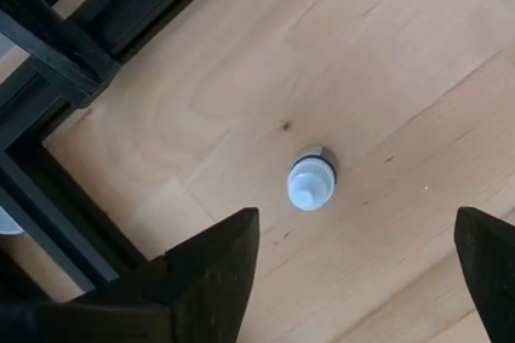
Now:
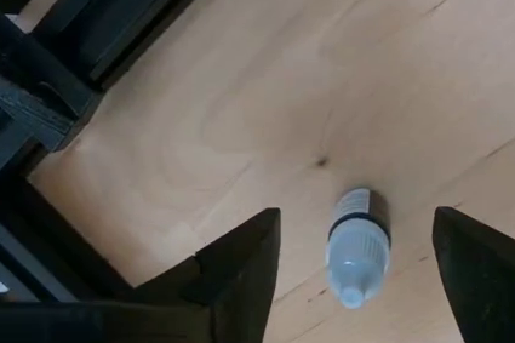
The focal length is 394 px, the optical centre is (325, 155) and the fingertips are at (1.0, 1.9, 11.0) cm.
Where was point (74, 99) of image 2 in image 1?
[100, 67]
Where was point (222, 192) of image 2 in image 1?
[208, 151]
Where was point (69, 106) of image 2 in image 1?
[96, 71]
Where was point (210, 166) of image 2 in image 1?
[199, 130]
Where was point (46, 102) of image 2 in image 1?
[79, 67]
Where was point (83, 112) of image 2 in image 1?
[105, 76]
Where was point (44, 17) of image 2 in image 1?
[78, 8]
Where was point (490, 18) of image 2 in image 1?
[407, 19]
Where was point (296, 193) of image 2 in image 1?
[265, 151]
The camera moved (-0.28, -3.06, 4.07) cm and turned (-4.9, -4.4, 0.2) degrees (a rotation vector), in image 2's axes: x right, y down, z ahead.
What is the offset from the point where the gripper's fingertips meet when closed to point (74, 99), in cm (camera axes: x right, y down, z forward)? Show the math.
Same point in image 1: (100, 67)
Lens distortion: small
Corrected for the turn = (100, 67) rotated by (4.9, 4.4, -0.2) degrees = (134, 36)
Parallax in y = 36 - 99 = -63 px
Pixels from centre = 36 - 155 = -119 px
Depth = (focal length · move down - pixels from centre · move ahead) / parallax = (394 · (-3.06) - (-119) · 4.07) / (-63) = (-1205.64 - (-484.33)) / (-63) = -721.31 / (-63) = 11.4 cm
Right of the camera = (x - centre x) · depth / focal length = (74 - 325) · 11.4 / 394 = -7.3 cm
Down from the camera = (y - centre y) · depth / focal length = (99 - 155) · 11.4 / 394 = -1.6 cm
Offset = (right, down, depth) - fingertips = (-7.3, -1.6, 11.4) - (1.0, 1.9, 11.0) = (-8.3, -3.5, 0.4) cm
Would closing now pinch that exact spot? no
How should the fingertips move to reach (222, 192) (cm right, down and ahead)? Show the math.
Same point in image 1: (208, 151)
Lens distortion: small
Corrected for the turn = (208, 151) rotated by (4.9, 4.4, -0.2) degrees = (240, 118)
Parallax in y = 118 - 192 = -74 px
Pixels from centre = 118 - 155 = -37 px
Depth = (focal length · move down - pixels from centre · move ahead) / parallax = (394 · (-3.06) - (-37) · 4.07) / (-74) = (-1205.64 - (-150.59)) / (-74) = -1055.05 / (-74) = 14.3 cm
Right of the camera = (x - centre x) · depth / focal length = (222 - 325) · 14.3 / 394 = -3.7 cm
Down from the camera = (y - centre y) · depth / focal length = (192 - 155) · 14.3 / 394 = 1.3 cm
Offset = (right, down, depth) - fingertips = (-3.7, 1.3, 14.3) - (1.0, 1.9, 11.0) = (-4.7, -0.6, 3.3) cm
Would closing now pinch that exact spot? no
